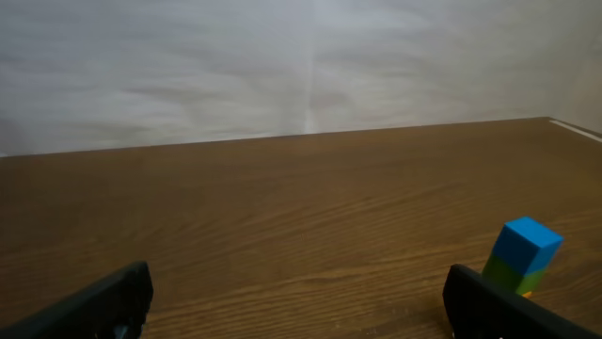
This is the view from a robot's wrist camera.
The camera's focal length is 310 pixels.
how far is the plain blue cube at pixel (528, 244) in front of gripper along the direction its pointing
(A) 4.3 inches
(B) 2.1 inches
A
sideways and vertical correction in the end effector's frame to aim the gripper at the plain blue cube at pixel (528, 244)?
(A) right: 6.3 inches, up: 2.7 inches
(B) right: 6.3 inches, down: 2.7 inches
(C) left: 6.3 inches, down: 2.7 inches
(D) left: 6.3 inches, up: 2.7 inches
B
